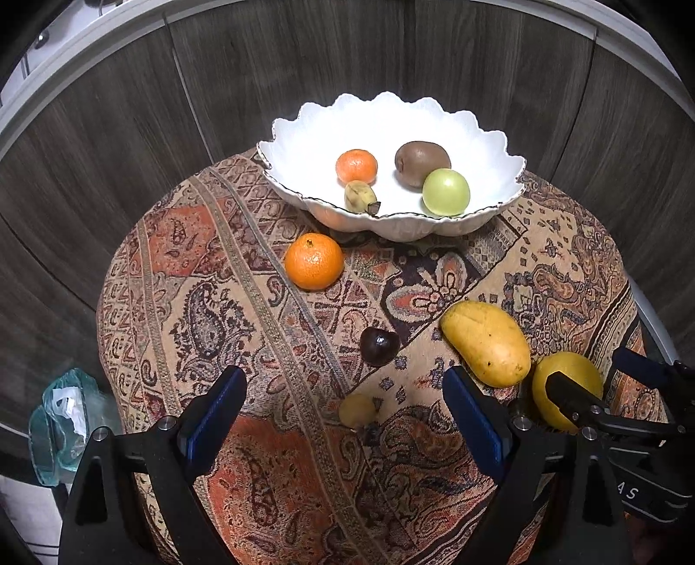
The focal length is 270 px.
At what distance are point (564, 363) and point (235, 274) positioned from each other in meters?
0.280

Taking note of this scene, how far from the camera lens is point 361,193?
195mm

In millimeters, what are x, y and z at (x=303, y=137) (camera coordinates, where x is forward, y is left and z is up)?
(288, 50, 196)

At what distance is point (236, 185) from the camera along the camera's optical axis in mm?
311

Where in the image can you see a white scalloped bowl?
(304, 131)

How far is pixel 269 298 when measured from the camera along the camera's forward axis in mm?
220

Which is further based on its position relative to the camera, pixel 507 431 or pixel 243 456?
pixel 243 456

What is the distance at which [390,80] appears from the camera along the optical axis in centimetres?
44.9

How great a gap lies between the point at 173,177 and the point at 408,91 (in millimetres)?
523

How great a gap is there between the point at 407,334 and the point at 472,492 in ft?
0.431

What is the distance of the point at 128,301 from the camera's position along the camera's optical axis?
0.224 m

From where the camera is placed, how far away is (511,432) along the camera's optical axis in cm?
6.4

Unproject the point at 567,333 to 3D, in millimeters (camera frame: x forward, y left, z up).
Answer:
(181, -207, -35)

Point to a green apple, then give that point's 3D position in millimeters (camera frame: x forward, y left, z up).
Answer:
[446, 192], at (224, -96, 95)

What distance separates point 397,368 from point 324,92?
49.7cm

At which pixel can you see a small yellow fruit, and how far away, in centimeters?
(357, 410), 15.5 centimeters

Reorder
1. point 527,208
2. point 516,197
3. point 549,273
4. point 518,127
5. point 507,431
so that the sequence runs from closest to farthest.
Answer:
1. point 507,431
2. point 516,197
3. point 549,273
4. point 527,208
5. point 518,127

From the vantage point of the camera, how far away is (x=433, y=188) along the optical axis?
228 mm

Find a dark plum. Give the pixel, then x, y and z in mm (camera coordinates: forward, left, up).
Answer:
(379, 344), at (174, -23, -33)

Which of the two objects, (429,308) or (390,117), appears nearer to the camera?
(429,308)

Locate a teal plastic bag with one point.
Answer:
[61, 417]

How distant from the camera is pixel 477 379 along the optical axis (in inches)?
6.81

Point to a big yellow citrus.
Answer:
(572, 365)
